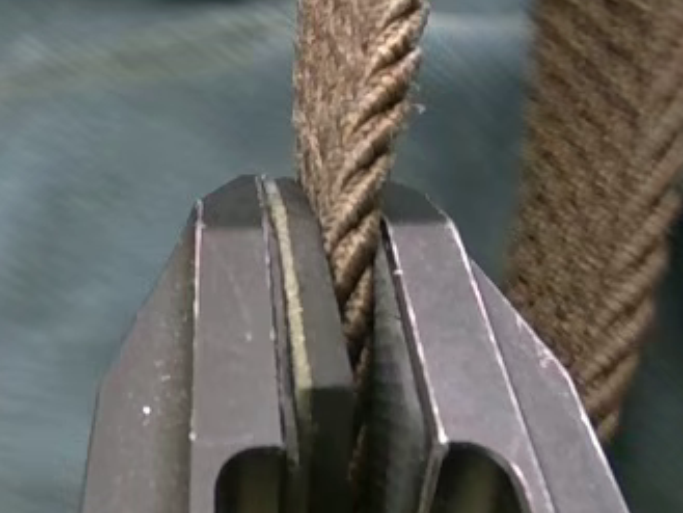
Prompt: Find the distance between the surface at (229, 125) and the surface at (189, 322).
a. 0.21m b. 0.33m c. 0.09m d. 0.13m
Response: d.

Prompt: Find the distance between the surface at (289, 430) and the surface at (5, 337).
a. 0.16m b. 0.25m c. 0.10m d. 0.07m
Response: a.

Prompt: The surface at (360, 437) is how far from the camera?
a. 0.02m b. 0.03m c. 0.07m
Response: c.

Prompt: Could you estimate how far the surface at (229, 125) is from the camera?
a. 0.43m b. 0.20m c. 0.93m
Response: b.

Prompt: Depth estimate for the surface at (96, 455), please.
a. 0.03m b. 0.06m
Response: b.

